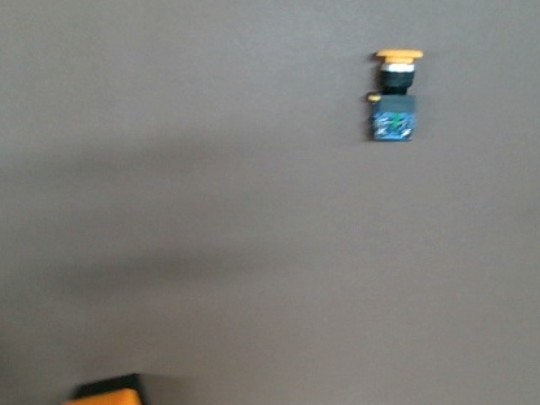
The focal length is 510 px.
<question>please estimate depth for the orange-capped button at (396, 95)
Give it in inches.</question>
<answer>17.7 inches from the camera.</answer>
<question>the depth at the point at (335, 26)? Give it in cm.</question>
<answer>Somewhere near 46.1 centimeters.</answer>
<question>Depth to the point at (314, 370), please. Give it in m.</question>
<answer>The point at (314, 370) sits about 0.533 meters away.</answer>
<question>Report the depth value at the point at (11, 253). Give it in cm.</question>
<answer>Around 49.2 centimeters.</answer>
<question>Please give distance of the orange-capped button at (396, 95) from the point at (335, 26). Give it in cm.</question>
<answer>Around 8.3 centimeters.</answer>
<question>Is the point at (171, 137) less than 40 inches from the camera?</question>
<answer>yes</answer>
